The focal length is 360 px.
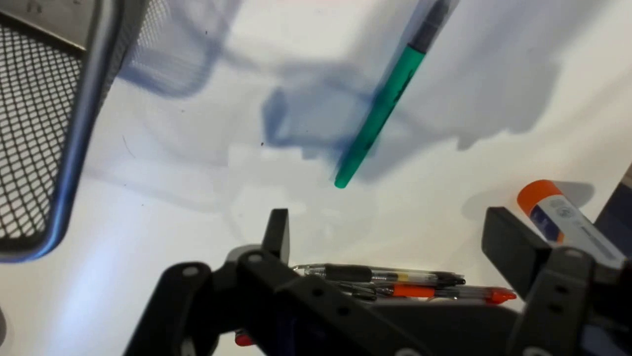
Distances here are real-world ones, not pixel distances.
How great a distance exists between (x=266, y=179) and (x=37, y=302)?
7.95 inches

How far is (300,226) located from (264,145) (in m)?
0.068

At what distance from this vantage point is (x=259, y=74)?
0.189 meters

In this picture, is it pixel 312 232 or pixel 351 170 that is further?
pixel 312 232

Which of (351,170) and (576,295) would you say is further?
(351,170)

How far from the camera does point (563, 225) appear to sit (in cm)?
22.0

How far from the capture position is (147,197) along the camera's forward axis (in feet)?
0.741

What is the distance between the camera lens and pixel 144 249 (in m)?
0.250

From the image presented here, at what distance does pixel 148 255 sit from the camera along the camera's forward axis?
25.3cm

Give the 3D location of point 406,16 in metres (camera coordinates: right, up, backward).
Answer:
(0.044, 0.081, -0.179)

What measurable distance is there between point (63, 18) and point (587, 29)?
0.262m

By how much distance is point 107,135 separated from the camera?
200 millimetres

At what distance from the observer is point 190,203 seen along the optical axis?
0.761 feet

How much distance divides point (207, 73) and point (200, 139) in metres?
0.039

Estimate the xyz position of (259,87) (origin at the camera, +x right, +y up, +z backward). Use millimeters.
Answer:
(-31, 50, -193)

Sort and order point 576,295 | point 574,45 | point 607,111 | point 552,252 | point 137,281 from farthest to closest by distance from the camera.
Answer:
point 137,281, point 607,111, point 574,45, point 552,252, point 576,295

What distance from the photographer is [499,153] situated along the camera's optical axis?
234 millimetres

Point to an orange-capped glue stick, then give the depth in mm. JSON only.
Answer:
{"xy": [568, 222], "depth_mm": 220}
